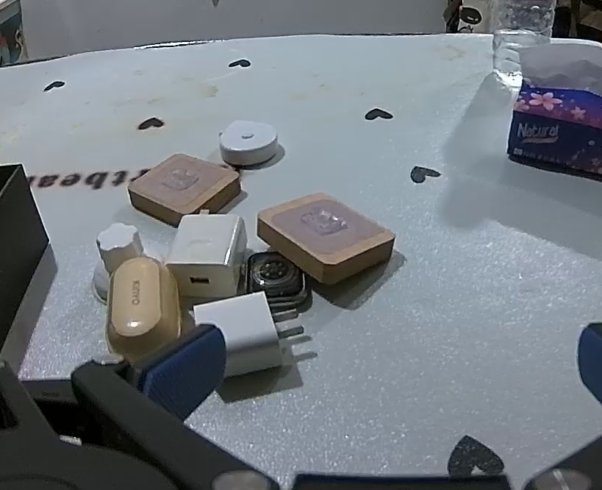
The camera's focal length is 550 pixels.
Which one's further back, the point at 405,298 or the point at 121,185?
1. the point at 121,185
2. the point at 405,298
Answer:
1. the point at 121,185
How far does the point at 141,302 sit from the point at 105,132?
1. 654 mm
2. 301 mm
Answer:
2. 301 mm
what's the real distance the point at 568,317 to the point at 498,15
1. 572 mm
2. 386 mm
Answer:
2. 386 mm
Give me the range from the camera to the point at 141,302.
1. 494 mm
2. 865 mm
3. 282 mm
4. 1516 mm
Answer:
3. 282 mm
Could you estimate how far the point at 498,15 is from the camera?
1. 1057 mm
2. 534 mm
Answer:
2. 534 mm
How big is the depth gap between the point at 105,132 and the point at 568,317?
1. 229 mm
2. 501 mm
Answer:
1. 229 mm
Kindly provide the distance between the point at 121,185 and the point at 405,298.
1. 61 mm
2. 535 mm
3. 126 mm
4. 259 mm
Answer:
4. 259 mm
